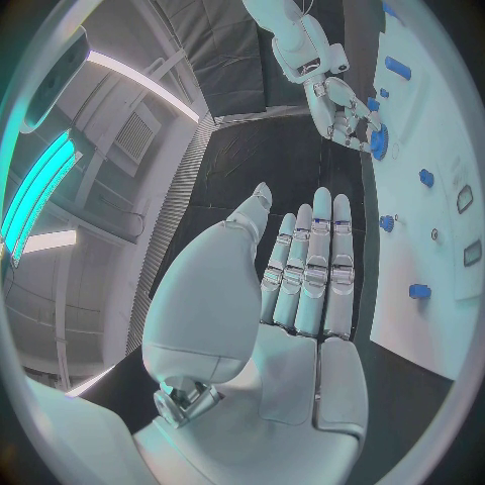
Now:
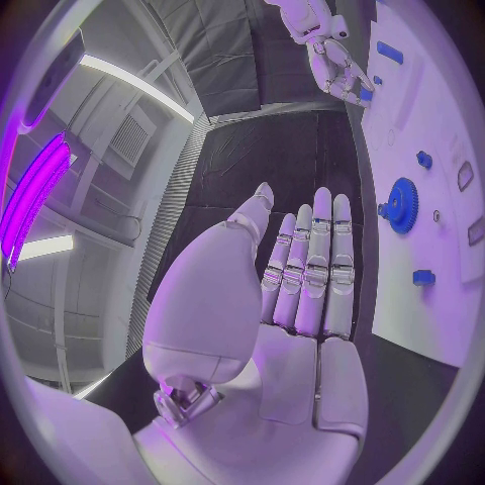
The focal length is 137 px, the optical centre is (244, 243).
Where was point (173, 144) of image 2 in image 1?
[177, 143]
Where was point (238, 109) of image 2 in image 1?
[244, 110]
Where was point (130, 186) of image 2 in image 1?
[134, 183]
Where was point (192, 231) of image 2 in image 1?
[195, 231]
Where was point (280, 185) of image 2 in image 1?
[283, 187]
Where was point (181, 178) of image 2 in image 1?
[185, 177]
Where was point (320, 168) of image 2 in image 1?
[324, 172]
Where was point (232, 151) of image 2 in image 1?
[237, 151]
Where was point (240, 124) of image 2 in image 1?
[245, 126]
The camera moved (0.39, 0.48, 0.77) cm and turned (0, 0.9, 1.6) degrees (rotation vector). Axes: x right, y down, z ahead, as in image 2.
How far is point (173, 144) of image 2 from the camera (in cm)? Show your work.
Match in image 1: (177, 143)
Lens distortion: too large to triangulate
Estimated depth ≈ 161.9 cm
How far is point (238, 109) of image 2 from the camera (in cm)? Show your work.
Match in image 1: (244, 110)
Lens distortion: small
Corrected for the turn = (244, 110) rotated by (0, -0.9, -1.6) degrees = (238, 110)
Parallax in y = 110 − 109 = 1 px, too small to triangulate
Estimated depth ≈ 109.3 cm
